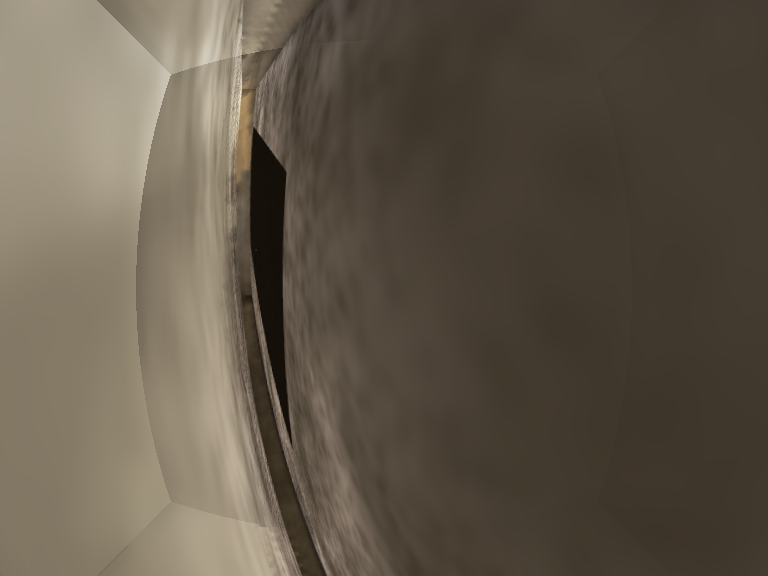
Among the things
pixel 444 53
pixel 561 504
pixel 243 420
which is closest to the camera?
pixel 561 504

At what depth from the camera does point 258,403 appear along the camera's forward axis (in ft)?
8.18

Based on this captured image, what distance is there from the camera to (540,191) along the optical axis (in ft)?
0.40

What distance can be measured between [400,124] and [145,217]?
19.7 cm

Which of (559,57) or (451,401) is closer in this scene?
(559,57)

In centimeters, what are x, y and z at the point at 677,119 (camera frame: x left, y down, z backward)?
(-9.6, -5.5, -6.0)

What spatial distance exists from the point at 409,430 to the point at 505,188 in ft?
0.68

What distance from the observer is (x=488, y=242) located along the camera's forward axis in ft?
0.51

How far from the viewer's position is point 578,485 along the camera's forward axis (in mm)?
105

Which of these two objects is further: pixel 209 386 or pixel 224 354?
pixel 224 354

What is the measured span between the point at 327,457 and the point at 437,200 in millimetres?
590

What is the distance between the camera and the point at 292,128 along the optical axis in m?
0.64

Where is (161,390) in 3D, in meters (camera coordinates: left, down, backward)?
(0.072, 0.033, -0.081)

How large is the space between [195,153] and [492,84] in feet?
0.63

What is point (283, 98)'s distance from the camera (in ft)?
2.56

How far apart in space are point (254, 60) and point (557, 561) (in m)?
1.65

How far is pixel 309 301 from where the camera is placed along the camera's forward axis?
55.6cm

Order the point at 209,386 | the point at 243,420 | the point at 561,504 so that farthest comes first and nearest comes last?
the point at 243,420
the point at 209,386
the point at 561,504

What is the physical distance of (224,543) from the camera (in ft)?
0.31

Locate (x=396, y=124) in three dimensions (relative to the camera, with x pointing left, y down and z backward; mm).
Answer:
(-10, -129, -227)

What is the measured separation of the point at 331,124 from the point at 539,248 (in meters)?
0.35

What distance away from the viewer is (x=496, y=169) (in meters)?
0.14

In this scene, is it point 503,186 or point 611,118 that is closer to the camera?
point 611,118
